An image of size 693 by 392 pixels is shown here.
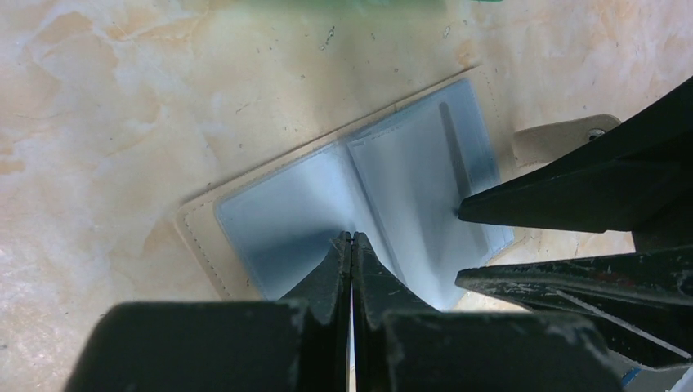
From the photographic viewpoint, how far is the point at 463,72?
0.575ft

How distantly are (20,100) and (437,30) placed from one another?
160 millimetres

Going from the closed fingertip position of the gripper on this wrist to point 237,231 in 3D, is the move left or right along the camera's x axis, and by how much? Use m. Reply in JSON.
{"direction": "left", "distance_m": 0.044}

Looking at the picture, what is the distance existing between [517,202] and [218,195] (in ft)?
0.40

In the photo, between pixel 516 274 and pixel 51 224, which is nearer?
pixel 51 224

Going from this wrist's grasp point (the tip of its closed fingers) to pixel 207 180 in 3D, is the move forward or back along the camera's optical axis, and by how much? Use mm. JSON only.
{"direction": "back", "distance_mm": 20}

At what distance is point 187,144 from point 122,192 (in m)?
0.03

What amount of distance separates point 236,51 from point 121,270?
0.09m

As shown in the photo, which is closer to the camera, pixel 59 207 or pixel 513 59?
pixel 59 207

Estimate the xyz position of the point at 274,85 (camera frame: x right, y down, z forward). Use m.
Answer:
(-0.030, -0.043, 0.136)

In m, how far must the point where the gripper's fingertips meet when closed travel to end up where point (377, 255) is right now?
0.02

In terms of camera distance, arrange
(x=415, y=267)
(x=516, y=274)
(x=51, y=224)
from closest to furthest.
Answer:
1. (x=51, y=224)
2. (x=516, y=274)
3. (x=415, y=267)

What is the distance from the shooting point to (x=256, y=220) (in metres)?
0.14

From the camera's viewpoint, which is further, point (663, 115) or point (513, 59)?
point (513, 59)

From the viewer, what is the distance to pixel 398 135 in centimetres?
16.1

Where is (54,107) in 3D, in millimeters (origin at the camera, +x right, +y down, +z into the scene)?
(-92, -27, 107)

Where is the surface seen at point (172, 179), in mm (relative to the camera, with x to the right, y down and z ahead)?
(-64, -6, 124)

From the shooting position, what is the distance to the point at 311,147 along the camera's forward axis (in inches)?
5.71

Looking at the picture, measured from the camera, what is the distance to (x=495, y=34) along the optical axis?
0.18 meters

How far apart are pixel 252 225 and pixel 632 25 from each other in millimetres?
276

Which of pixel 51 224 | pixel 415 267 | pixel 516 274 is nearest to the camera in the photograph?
pixel 51 224

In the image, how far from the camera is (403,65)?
0.16m

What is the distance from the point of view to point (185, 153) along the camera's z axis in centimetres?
12.5

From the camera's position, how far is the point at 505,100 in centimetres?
19.0

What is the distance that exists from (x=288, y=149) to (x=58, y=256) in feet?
0.28

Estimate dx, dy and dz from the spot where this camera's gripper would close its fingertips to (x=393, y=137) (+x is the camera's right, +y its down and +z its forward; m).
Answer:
(0.019, -0.046, 0.010)

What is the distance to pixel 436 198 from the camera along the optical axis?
17.3cm
